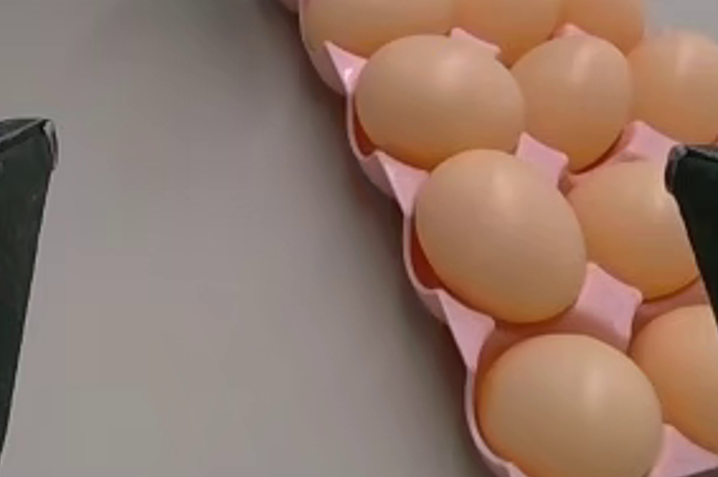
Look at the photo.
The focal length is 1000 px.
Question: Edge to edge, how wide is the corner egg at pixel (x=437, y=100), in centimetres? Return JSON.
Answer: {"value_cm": 4.6}

